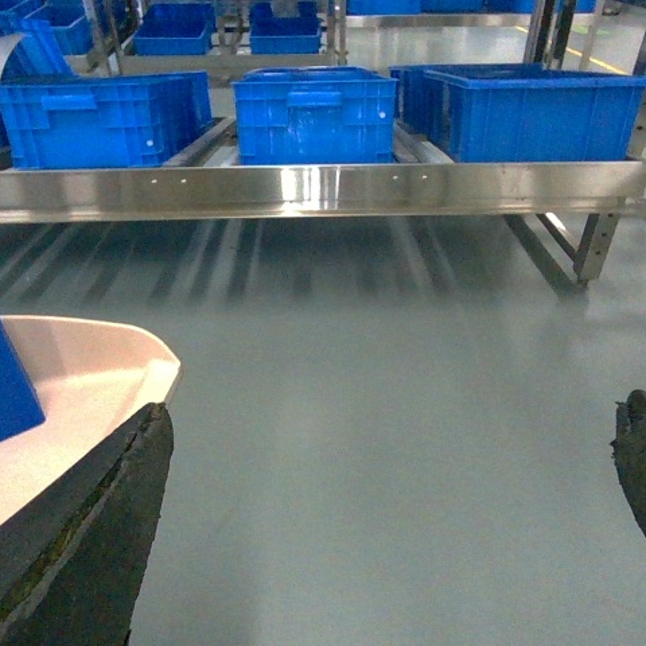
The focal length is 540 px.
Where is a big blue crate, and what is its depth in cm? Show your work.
Pixel: (314, 115)
Opposite edges: (238, 117), (392, 114)
Apparent size = √((392 - 238)² + (117 - 114)²) = 154 px
Actual size ≈ 32.1 cm
Distance = focal length · actual size / apparent size = 540 · 32.1 / 154 = 112.6 cm
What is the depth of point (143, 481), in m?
0.087
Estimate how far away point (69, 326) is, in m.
0.321
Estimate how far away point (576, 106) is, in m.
1.061
